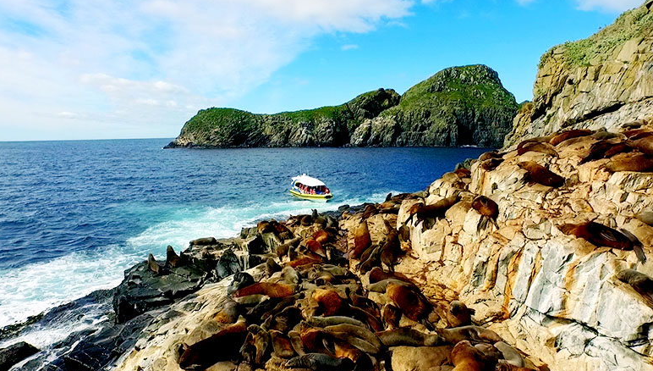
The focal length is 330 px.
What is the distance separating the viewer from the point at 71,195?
51.1m

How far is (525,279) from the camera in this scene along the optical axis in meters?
10.6

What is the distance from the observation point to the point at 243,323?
1104 cm

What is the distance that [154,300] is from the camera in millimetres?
17891

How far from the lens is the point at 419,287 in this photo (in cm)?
1353

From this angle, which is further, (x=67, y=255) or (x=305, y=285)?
(x=67, y=255)

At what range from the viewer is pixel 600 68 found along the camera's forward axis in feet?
106

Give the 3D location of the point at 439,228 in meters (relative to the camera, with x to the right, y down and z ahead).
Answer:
(5.23, 1.98, 15.25)

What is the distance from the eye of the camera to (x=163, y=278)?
64.7 ft

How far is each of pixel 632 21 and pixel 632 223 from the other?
104ft

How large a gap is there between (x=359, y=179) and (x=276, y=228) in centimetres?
4142

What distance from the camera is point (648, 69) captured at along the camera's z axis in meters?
25.0

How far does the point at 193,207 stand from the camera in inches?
1669

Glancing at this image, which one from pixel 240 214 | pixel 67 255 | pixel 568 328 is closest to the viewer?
pixel 568 328

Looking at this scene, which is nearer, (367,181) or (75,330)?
(75,330)

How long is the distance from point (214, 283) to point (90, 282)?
997 centimetres

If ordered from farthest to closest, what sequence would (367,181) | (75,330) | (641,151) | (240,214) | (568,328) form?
(367,181)
(240,214)
(75,330)
(641,151)
(568,328)

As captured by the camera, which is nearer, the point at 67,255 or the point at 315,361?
the point at 315,361

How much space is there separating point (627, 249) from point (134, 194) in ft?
187

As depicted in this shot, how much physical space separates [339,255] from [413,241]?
4.60 m

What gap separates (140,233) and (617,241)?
3564cm

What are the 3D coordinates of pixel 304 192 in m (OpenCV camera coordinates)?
(-3.11, 1.01, 45.94)

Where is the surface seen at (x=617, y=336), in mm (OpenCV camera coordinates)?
(7113, 3688, 7978)
